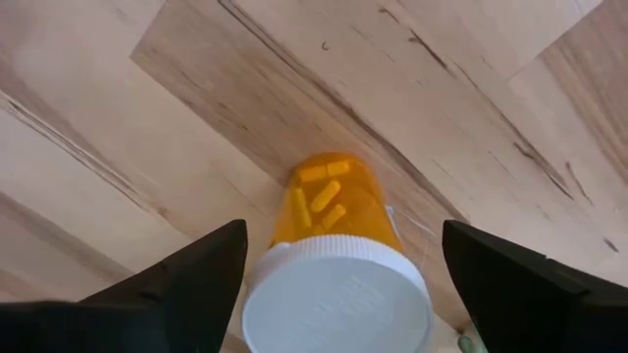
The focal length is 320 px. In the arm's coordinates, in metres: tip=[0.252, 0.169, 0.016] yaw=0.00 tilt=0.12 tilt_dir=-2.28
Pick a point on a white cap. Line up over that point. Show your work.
White cap: pixel (339, 298)
Going straight down, the gripper lands at: (351, 230)
Error right in the picture ≈ -0.004 m
Error up in the picture ≈ 0.010 m, after correcting for the viewing angle (in raw pixels, the point is below the landing spot)
Picture right, in the arm's axes = (cos(yaw), sin(yaw)) = (cos(0.00), sin(0.00)) = (1.000, 0.000)
Picture up, in the arm's axes = (-sin(yaw), cos(yaw)) = (0.000, 1.000)
Move = error right * picture right + error up * picture up = -0.004 * (1.000, 0.000) + 0.010 * (0.000, 1.000) = (-0.004, 0.010) m
Target = tip + move = (0.252, 0.169) + (-0.004, 0.010) = (0.248, 0.179) m
Distance to move = sqrt((-0.004)^2 + 0.010^2) = 0.011 m
Already lined up (within 0.02 m)? 0.011 < 0.02, so yes
